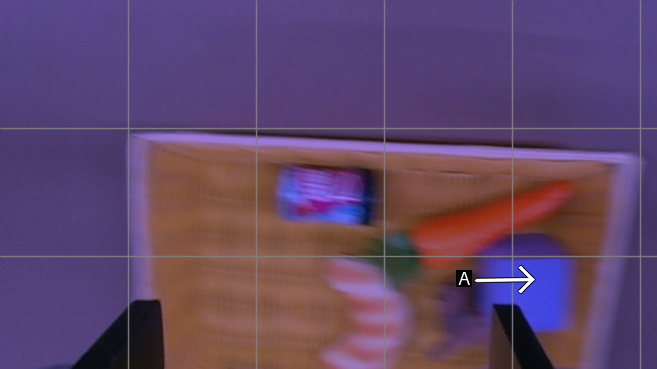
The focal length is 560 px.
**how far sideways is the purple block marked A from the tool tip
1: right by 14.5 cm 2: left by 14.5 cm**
1

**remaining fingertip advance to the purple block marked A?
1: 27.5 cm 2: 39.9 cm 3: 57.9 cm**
1

